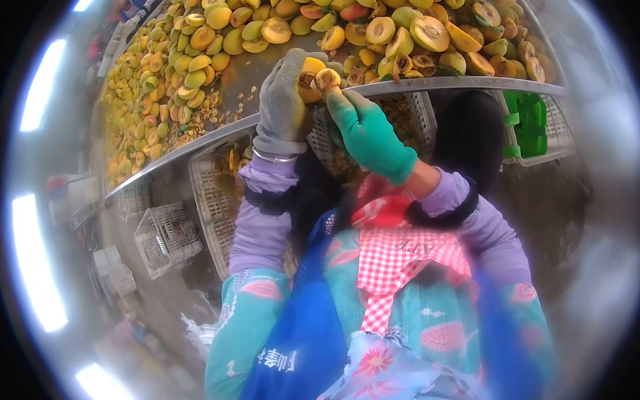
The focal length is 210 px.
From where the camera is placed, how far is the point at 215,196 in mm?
825

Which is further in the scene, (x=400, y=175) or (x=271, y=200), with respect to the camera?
(x=271, y=200)

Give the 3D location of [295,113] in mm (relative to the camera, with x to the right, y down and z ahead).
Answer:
(-30, -101, 229)

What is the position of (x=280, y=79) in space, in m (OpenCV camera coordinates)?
(-0.046, -0.134, 0.203)

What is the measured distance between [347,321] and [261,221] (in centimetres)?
18.2

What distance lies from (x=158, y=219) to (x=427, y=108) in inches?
52.92

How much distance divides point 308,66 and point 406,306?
296mm

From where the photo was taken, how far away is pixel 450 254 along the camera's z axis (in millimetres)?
184

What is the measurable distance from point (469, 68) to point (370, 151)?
10.84 inches

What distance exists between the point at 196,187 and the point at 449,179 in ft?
2.730

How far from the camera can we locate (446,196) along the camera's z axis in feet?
0.718

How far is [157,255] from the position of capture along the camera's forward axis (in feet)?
4.020

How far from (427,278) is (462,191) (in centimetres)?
11.7

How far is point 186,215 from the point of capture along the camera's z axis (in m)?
1.169

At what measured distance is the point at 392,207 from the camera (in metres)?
0.379

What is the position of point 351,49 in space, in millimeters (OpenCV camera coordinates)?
(59, -308, 344)

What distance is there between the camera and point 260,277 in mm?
260

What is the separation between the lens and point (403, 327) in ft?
0.514

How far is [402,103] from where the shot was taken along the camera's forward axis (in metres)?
0.655
